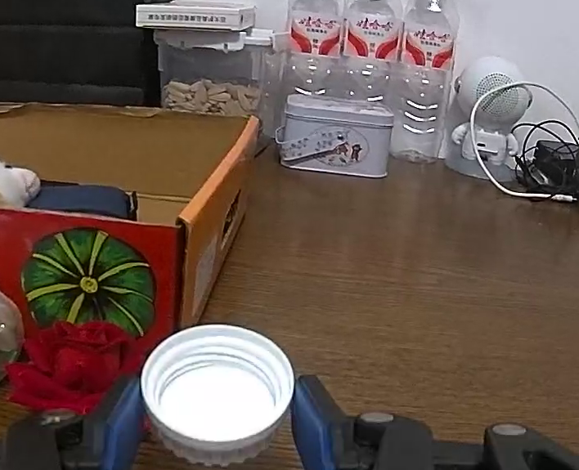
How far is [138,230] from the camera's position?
225mm

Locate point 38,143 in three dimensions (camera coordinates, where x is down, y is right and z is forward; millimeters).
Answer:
(-74, -199, 452)

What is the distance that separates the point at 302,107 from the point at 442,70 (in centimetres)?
17.2

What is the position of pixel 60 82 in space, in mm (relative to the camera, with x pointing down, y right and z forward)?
(-161, -236, 591)

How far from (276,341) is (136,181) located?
0.217 m

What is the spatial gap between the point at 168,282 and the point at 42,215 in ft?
0.186

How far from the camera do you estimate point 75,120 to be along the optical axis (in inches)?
17.43

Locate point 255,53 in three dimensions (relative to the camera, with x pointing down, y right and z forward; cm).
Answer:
(-17.0, -3.0, 55.4)

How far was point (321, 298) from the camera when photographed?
34.1 centimetres

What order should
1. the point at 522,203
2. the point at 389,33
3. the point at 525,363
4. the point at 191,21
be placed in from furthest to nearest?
the point at 389,33
the point at 522,203
the point at 191,21
the point at 525,363

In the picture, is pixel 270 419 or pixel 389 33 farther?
pixel 389 33

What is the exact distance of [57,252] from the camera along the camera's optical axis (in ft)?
0.753

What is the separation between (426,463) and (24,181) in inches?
12.93

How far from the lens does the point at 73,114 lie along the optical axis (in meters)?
0.441

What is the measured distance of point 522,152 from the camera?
656mm

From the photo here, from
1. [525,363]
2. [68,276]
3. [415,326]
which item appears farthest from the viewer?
[415,326]

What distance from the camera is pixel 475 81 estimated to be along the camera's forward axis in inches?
24.38

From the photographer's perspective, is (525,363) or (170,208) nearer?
(525,363)

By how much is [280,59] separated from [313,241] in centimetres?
26.5

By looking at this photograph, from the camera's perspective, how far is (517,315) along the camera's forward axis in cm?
34.5

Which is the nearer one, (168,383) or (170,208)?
(168,383)

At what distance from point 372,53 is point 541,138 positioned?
0.221 meters

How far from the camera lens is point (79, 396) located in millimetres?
195
